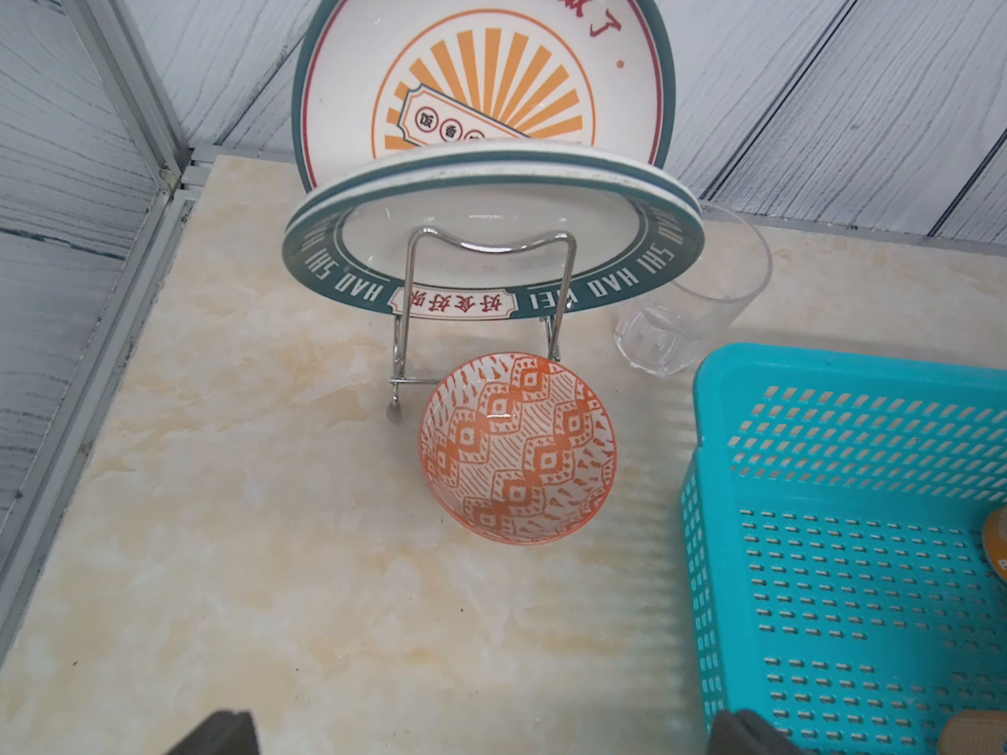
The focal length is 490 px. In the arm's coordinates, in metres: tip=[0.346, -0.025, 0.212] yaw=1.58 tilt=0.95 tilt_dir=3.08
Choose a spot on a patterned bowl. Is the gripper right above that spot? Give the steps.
Patterned bowl: pixel (517, 447)
Going straight down, the gripper lands at: (435, 718)
Gap right in the picture ~ 0.050 m
Gap up in the picture ~ 0.152 m
Picture right, in the arm's axes = (cos(yaw), sin(yaw)) = (cos(1.58), sin(1.58)) = (-0.009, 1.000)
Picture up, in the arm's axes = (-sin(yaw), cos(yaw)) = (-1.000, -0.009)
Move = gap right * picture right + gap up * picture up = 0.050 * (-0.009, 1.000) + 0.152 * (-1.000, -0.009) = (-0.152, 0.049) m
New position = tip + move = (0.346, -0.025) + (-0.152, 0.049) = (0.194, 0.024) m
Length of the move = sqrt((-0.152)**2 + 0.049**2) = 0.160 m
Lined up (within 0.02 m)? 0.160 >= 0.02, so no
